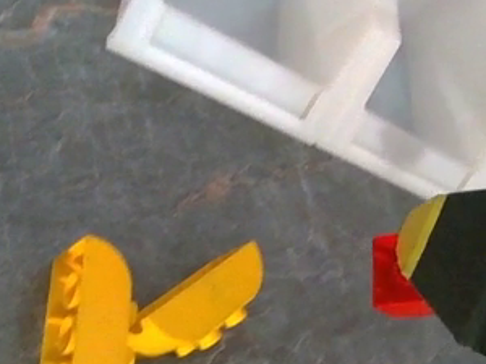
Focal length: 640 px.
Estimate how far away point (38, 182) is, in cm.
25.8
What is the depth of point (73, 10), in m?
0.306
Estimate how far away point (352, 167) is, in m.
0.387
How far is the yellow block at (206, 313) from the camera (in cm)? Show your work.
True size ≈ 2.5 cm
Endpoints: (184, 282), (220, 333)
Size in pixels = √((220 - 184)² + (333 - 282)²) = 62 px
Depth = focal length · true size / size in pixels = 640 · 2.5 / 62 = 25.8 cm
